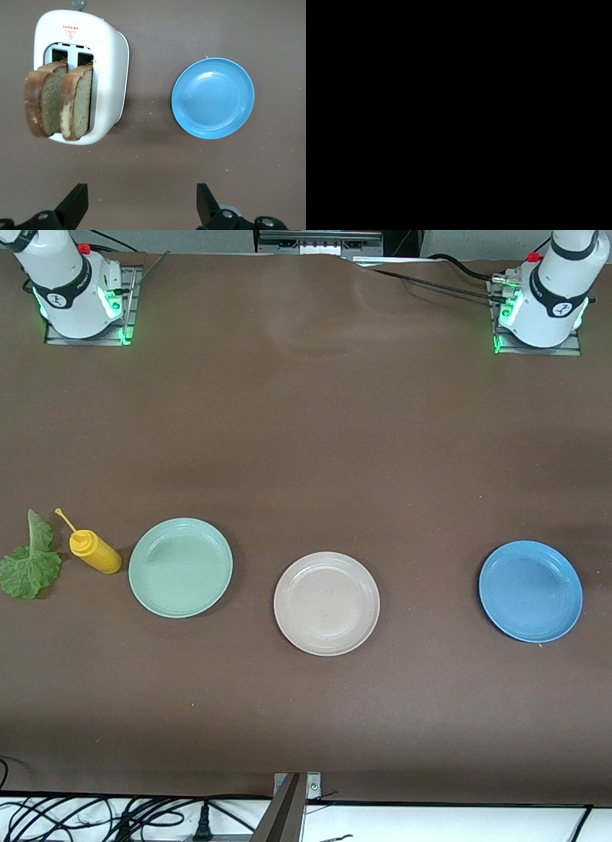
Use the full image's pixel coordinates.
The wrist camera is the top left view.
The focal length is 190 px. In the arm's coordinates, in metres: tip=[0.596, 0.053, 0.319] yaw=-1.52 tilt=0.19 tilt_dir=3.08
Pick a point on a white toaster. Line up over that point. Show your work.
White toaster: at (113, 62)
Going straight down, the gripper lands at: (153, 106)
Gap right in the picture: about -0.060 m
Gap up in the picture: about 0.108 m
Picture right, in the arm's axes = (cos(yaw), sin(yaw)) = (cos(-1.52), sin(-1.52)) = (0.051, -0.999)
Picture up, in the arm's axes = (-sin(yaw), cos(yaw)) = (0.999, 0.051)
Move = gap right * picture right + gap up * picture up = -0.060 * (0.051, -0.999) + 0.108 * (0.999, 0.051) = (0.105, 0.065) m
Goal = tip + move = (0.596, 0.053) + (0.105, 0.065) = (0.701, 0.118) m
Distance to move = sqrt(0.105^2 + 0.065^2) = 0.123 m
Lined up before moving (within 0.02 m)? 0.123 >= 0.02, so no
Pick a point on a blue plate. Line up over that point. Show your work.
Blue plate: at (212, 98)
Going straight down, the gripper lands at: (153, 106)
Gap right in the picture: about 0.150 m
Gap up in the picture: about 0.019 m
Picture right, in the arm's axes = (cos(yaw), sin(yaw)) = (cos(-1.52), sin(-1.52)) = (0.051, -0.999)
Picture up, in the arm's axes = (-sin(yaw), cos(yaw)) = (0.999, 0.051)
Move = gap right * picture right + gap up * picture up = 0.150 * (0.051, -0.999) + 0.019 * (0.999, 0.051) = (0.027, -0.149) m
Goal = tip + move = (0.596, 0.053) + (0.027, -0.149) = (0.623, -0.096) m
Distance to move = sqrt(0.027^2 + (-0.149)^2) = 0.151 m
Lined up before moving (within 0.02 m)? 0.151 >= 0.02, so no
